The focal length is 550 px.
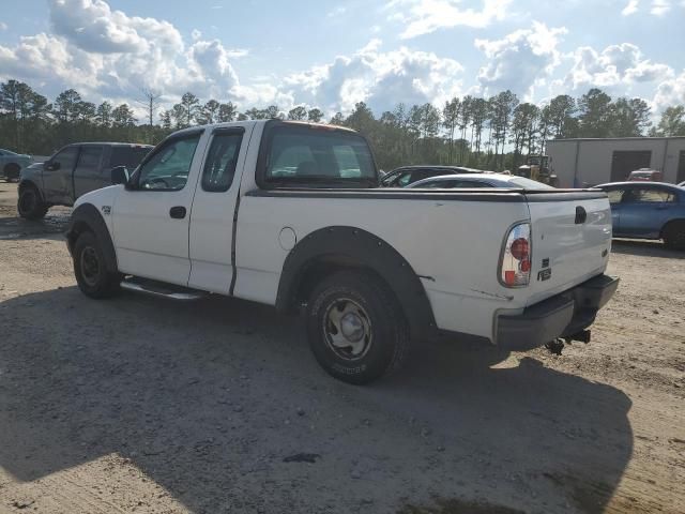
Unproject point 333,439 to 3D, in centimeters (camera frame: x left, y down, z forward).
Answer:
(6, 113, 338)

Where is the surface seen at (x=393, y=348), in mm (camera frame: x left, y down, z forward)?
(-354, 638, 3820)

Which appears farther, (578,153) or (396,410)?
(578,153)

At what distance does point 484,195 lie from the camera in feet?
10.7

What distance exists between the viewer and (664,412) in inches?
152

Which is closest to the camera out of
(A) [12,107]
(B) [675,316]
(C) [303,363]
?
(C) [303,363]

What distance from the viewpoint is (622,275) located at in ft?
28.4

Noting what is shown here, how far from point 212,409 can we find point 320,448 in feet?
2.93

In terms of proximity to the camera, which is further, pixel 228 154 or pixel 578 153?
pixel 578 153

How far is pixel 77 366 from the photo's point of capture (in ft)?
14.5

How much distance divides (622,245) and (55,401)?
1191 centimetres

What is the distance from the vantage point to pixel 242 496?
2785 mm

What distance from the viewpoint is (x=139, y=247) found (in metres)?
5.66

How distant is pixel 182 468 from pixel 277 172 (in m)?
2.67

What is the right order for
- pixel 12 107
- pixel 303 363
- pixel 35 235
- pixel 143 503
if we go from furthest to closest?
pixel 12 107
pixel 35 235
pixel 303 363
pixel 143 503

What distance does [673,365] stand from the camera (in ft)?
15.7

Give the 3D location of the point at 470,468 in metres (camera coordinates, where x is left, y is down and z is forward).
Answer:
(-0.72, 1.20, 3.10)

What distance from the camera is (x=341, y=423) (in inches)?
141

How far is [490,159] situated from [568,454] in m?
78.4

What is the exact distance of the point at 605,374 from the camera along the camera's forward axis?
4.56m

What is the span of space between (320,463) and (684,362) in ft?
11.8

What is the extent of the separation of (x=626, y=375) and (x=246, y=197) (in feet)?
11.5

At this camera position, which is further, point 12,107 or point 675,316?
point 12,107
